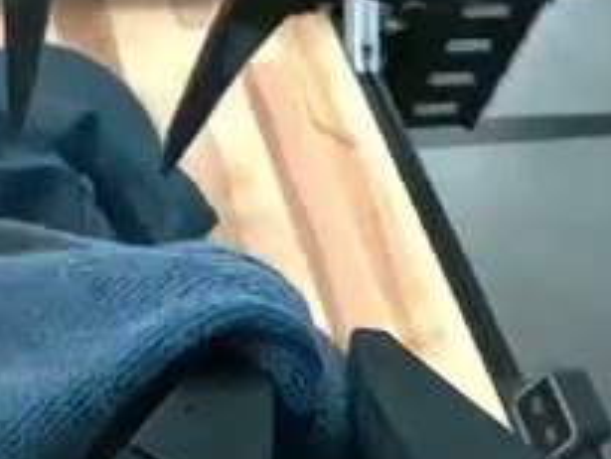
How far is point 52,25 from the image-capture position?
72.4 centimetres

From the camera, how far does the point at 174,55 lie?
2.426ft

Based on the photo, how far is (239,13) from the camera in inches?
11.80

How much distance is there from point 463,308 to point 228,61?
1.270 ft

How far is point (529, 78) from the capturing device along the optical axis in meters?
2.26

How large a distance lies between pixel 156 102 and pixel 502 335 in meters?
0.29

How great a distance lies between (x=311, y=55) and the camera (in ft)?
2.54

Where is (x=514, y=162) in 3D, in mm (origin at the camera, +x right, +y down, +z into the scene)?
(430, -141, 2072)

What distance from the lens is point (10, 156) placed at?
0.55 metres

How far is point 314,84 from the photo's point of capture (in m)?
0.75

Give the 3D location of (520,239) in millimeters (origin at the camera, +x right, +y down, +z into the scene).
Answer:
(412, 20, 1932)

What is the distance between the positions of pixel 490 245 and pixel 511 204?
5.21 inches

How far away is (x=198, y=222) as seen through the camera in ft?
1.92

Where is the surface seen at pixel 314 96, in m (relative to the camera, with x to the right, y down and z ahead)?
(0.005, -0.102, 0.744)

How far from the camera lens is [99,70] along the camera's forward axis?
658 millimetres

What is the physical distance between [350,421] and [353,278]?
0.55 meters
